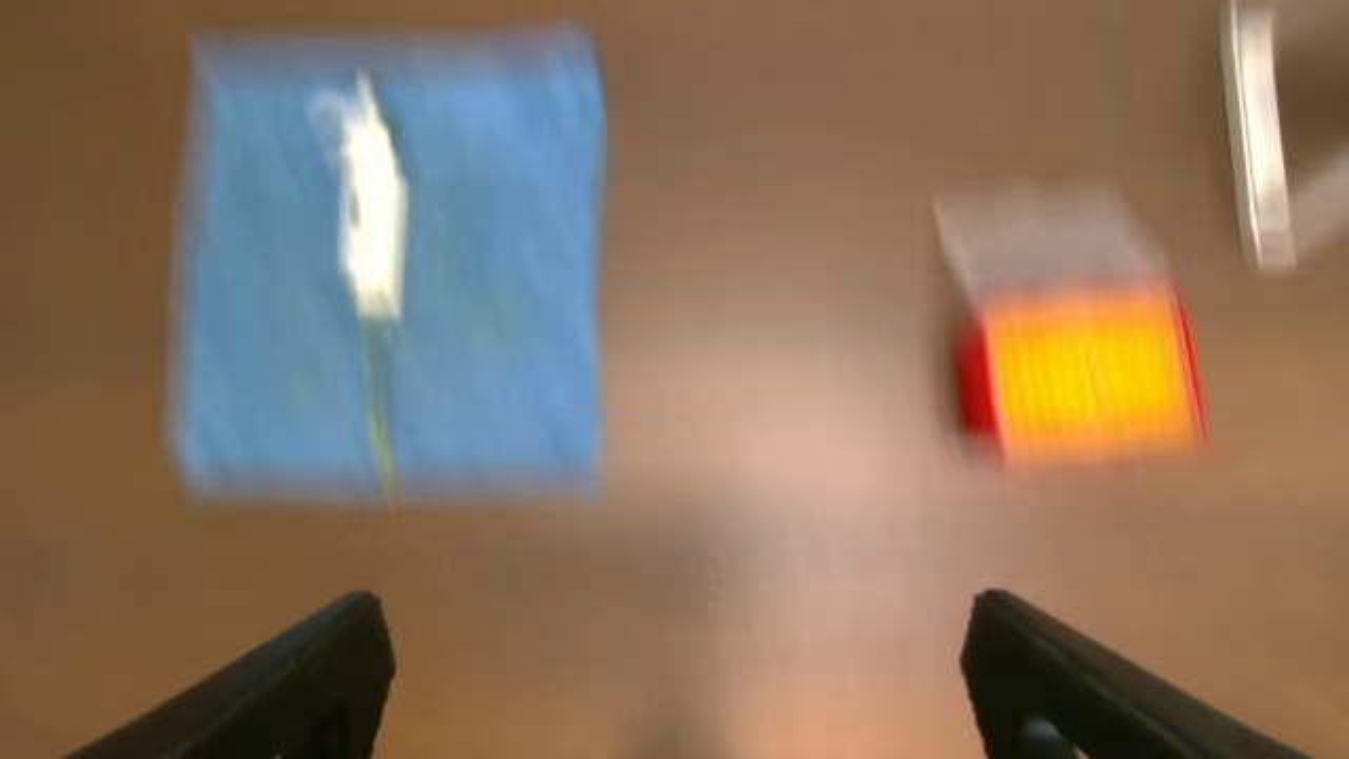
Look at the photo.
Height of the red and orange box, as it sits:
5 cm
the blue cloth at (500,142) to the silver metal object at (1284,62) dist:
60 cm
